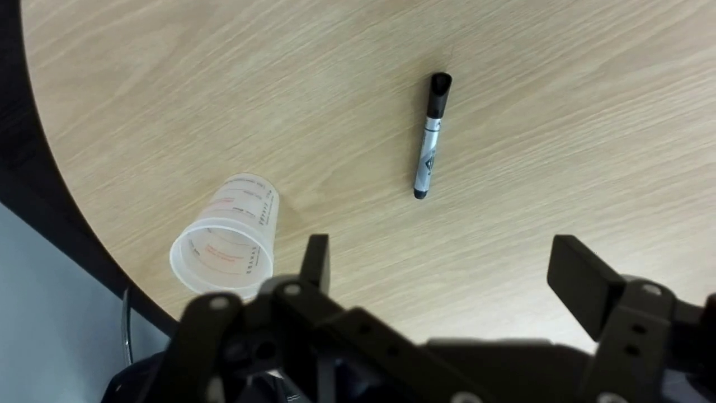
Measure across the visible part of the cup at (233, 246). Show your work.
Actual size ≈ 12.8 cm
Endpoints: (195, 292), (277, 193)
Size in the image = √((277 − 195)² + (292 − 193)²) = 129 px
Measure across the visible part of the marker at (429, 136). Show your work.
Actual size ≈ 13.1 cm
Endpoints: (417, 198), (442, 72)
Size in the image = √((442 − 417)² + (198 − 72)²) = 128 px
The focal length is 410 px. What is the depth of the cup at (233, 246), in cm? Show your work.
Depth = focal length × actual size / size in the image = 410 × 12.8 / 129 = 40.7 cm
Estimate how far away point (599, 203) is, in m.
0.48
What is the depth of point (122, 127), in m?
0.42
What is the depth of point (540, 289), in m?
0.56
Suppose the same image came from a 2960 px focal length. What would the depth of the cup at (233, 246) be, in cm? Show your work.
Depth = focal length × actual size / size in the image = 2960 × 12.8 / 129 = 293.7 cm
